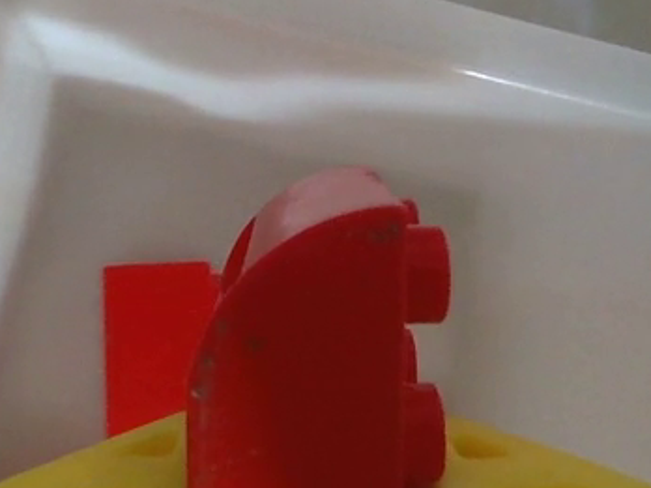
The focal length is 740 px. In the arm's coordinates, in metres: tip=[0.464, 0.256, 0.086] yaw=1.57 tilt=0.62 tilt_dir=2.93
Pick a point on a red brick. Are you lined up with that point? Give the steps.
Red brick: pixel (320, 352)
Spot straight below the gripper: (306, 450)
Offset right in the picture: about -0.004 m
Offset up in the picture: about 0.015 m
Picture right, in the arm's axes = (cos(yaw), sin(yaw)) = (cos(1.57), sin(1.57)) = (0.001, 1.000)
Picture up, in the arm's axes = (-sin(yaw), cos(yaw)) = (-1.000, 0.001)
Move = offset right * picture right + offset up * picture up = -0.004 * (0.001, 1.000) + 0.015 * (-1.000, 0.001) = (-0.015, -0.004) m
New position = tip + move = (0.464, 0.256) + (-0.015, -0.004) = (0.449, 0.252) m
Distance to move = sqrt((-0.015)^2 + (-0.004)^2) = 0.016 m
Lined up (within 0.02 m)? 0.016 < 0.02, so yes
